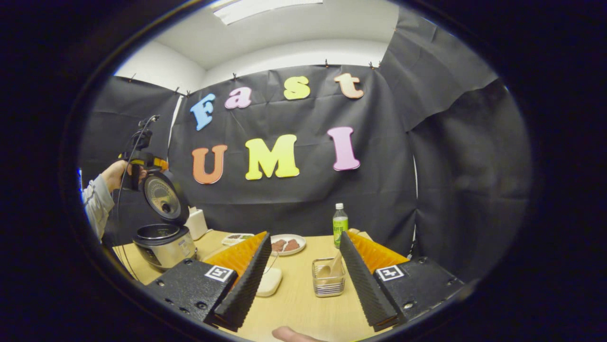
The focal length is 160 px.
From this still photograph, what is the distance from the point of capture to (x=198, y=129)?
0.990 m

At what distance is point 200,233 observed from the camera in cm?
66.1

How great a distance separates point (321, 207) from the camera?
93.2 cm

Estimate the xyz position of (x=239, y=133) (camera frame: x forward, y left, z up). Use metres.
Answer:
(0.998, 0.461, 0.333)

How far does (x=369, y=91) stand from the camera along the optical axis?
933 mm

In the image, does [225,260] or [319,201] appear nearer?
[225,260]

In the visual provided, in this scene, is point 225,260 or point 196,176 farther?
point 196,176

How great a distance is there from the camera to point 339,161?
94.1cm

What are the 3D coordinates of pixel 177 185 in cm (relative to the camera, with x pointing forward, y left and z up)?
(40.6, 45.8, -4.9)

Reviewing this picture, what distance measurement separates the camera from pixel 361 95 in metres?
0.966

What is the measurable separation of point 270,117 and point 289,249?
0.943 metres

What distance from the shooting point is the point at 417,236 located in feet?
2.427

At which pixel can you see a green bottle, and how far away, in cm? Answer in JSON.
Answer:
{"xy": [339, 225], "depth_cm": 56.0}

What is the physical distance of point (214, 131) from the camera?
99.9 cm

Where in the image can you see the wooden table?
[298,304]

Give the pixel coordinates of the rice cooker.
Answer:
(163,244)

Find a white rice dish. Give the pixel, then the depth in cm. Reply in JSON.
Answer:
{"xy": [269, 281], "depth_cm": 32.7}

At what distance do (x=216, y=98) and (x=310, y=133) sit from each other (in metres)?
0.924

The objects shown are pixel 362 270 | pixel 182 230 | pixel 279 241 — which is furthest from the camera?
pixel 279 241

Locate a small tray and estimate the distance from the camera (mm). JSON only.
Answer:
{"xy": [237, 237], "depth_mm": 689}

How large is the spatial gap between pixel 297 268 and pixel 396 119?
114.7 centimetres

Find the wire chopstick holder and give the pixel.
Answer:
[328,280]

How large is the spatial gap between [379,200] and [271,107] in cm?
103.6
